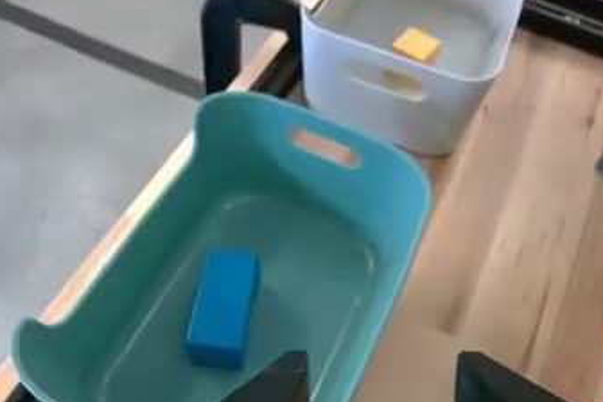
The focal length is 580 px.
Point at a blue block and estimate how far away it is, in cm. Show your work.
Location: (223, 305)
Endpoints: (211, 367), (231, 252)
Apparent span = √((231 − 211)² + (367 − 252)²) = 117 px
Real span ≈ 6.5 cm
Distance = focal length × real span ÷ apparent span = 580 × 6.5 ÷ 117 = 32.2 cm
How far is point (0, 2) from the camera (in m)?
1.677
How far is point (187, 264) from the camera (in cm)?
35.6
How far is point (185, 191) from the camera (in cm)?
34.5
